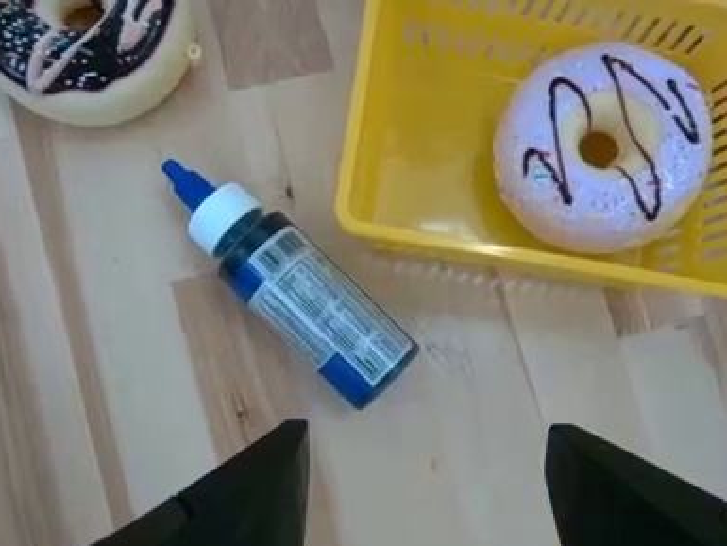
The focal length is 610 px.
- What is the longest measurement of the blue bottle, in cm? Reply in plain English.
- At its longest, the blue bottle measures roughly 12.1 cm.
- So how far is the blue bottle seen at (291, 284) from the white doughnut seen at (605, 144), in cm? Reply in plain English.
- The estimated distance from the white doughnut to the blue bottle is 13.8 cm.
- Would the blue bottle make it through a 5.6 cm-wide passage? True or false?
- true
- From where this photo was taken, how far away is the white doughnut, in cm? Reply in plain English.
- The photo places the white doughnut at a depth of 24.5 cm.
